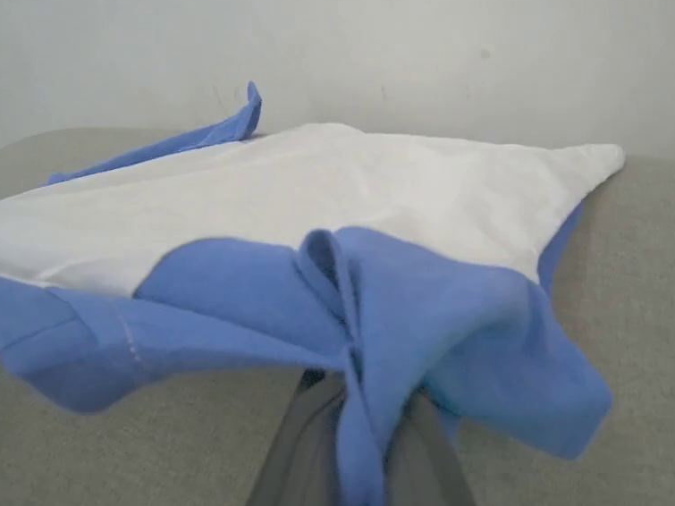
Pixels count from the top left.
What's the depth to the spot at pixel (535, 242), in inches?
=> Close to 9.5 in.
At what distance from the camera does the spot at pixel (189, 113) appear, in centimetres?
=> About 70.9 cm from the camera.
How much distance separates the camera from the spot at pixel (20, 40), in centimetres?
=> Somewhere near 73.2 cm.
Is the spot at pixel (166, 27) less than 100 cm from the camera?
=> yes
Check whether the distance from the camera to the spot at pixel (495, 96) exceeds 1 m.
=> no
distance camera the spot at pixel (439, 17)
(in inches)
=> The depth is 19.1 in.
